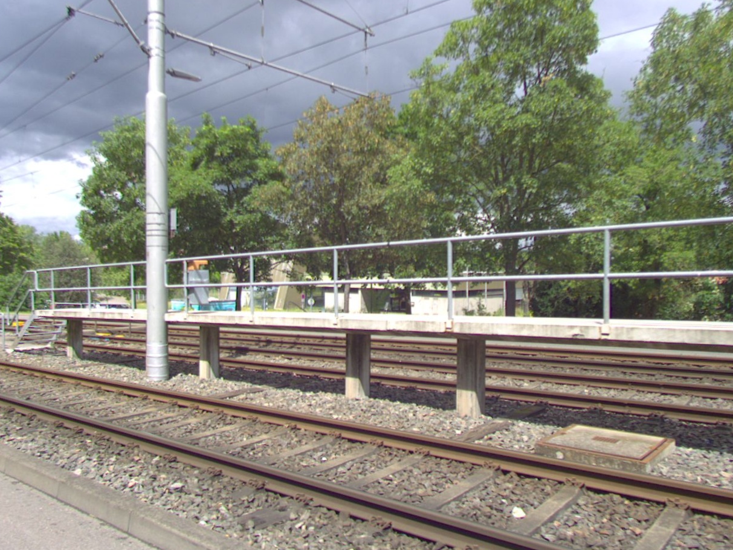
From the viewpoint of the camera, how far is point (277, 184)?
2623cm

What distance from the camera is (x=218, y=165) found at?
2537 centimetres

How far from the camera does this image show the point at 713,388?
308 inches

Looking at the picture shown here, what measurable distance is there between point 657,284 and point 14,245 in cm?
6041

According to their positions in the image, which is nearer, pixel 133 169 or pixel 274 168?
pixel 274 168

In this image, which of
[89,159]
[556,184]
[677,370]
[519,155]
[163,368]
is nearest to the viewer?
[677,370]

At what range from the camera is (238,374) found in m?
10.3

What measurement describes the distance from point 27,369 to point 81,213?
2083 centimetres

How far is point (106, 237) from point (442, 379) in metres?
25.5

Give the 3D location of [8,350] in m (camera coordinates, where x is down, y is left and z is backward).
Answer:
(1.78, 8.69, -14.29)

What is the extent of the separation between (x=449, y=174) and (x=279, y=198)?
7086 millimetres

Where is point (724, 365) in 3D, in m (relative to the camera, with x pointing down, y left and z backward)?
(1.48, -5.99, -10.33)

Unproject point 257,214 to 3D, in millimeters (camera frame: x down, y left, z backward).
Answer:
(-2414, 4535, -24863)

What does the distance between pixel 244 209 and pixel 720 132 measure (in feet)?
57.4

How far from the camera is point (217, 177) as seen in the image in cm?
2496

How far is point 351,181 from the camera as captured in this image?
71.5ft

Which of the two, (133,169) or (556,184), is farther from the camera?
(133,169)

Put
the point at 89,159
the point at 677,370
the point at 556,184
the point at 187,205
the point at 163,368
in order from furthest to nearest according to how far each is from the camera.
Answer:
the point at 89,159 → the point at 187,205 → the point at 556,184 → the point at 163,368 → the point at 677,370

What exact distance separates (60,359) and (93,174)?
1989 cm

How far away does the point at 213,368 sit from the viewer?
10009 mm

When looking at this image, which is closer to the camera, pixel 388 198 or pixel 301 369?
pixel 301 369

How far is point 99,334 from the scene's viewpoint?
1844cm

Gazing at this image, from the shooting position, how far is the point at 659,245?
26909 millimetres
